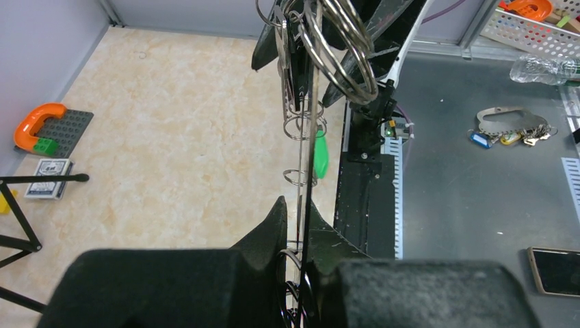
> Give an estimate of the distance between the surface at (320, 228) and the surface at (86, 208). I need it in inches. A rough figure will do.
26 inches
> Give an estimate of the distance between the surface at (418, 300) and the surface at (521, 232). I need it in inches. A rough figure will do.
27 inches
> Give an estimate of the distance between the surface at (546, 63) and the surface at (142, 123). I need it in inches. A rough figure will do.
38 inches
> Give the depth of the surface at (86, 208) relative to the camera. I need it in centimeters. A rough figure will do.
60 centimeters
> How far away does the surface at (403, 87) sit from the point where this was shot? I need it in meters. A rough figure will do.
0.73 meters
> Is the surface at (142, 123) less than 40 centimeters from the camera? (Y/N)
N
